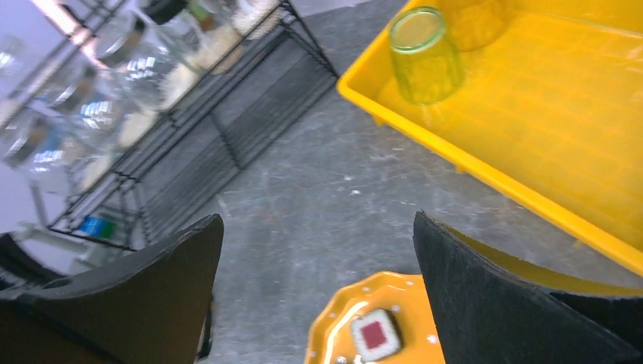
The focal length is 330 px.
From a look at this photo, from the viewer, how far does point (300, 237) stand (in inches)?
17.23

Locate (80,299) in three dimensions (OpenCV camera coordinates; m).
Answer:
(-0.046, 0.022, 0.062)

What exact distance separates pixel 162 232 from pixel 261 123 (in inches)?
10.10

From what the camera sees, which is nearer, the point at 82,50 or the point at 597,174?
the point at 597,174

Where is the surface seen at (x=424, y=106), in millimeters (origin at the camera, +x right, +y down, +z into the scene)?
(136, -99, 426)

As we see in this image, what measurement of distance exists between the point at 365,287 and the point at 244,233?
0.211 meters

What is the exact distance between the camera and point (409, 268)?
358 millimetres

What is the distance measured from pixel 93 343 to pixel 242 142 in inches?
20.25

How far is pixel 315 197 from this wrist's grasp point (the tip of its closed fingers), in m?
0.303

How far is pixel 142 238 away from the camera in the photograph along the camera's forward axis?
591 mm

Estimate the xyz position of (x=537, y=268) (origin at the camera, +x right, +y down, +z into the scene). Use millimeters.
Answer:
(57, 22, 84)

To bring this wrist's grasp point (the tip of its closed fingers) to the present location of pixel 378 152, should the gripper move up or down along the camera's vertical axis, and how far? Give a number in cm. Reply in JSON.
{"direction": "up", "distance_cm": 5.8}

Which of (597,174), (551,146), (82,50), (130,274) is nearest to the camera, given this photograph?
(130,274)

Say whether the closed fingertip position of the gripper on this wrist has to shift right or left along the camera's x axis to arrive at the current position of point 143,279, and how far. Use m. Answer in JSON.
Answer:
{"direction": "left", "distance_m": 0.044}

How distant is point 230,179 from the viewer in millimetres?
541

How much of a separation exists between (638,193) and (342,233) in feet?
0.944

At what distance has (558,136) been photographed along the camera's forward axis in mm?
337

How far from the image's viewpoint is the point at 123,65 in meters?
0.363

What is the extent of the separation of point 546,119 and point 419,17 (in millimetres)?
178

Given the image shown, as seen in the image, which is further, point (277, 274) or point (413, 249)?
point (277, 274)

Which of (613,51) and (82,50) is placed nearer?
(613,51)

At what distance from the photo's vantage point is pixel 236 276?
46.2 centimetres

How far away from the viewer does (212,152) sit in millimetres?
590

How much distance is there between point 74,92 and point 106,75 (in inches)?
1.50

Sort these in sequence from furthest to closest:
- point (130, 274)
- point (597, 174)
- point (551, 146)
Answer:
point (551, 146), point (597, 174), point (130, 274)

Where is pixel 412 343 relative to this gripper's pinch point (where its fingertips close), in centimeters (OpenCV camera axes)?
(9.2, 14.0, 16.9)

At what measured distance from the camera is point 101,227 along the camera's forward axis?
613mm
